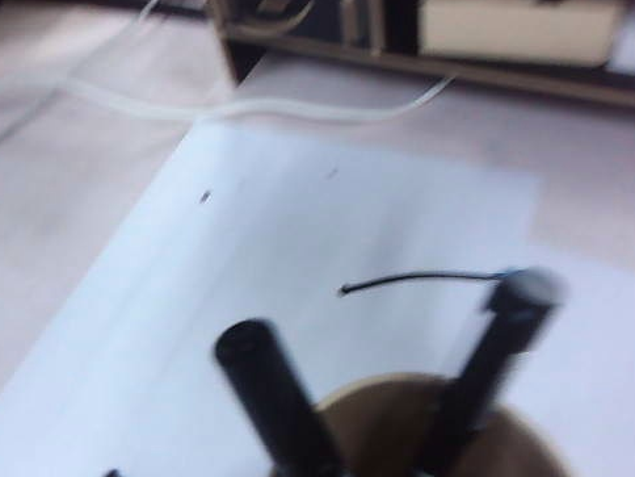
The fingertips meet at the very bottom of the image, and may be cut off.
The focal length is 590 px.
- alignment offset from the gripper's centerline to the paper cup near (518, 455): 0.07 m right, 0.05 m down
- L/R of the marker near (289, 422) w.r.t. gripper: right
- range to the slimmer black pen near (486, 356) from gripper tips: 0.07 m
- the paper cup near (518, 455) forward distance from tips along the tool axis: 0.04 m
